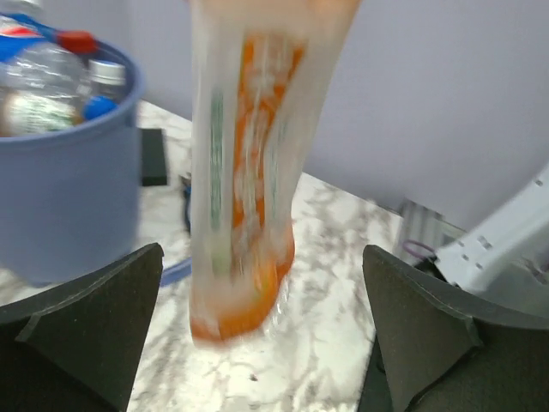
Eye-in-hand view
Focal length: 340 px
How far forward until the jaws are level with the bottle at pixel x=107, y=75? Approx. 27 centimetres.
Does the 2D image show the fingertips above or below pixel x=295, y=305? Above.
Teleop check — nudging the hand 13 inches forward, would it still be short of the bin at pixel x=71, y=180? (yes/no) No.
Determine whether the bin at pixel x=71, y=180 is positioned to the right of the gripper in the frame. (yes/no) No.
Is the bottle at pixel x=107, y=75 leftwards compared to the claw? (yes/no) Yes.
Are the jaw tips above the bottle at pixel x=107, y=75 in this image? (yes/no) No.
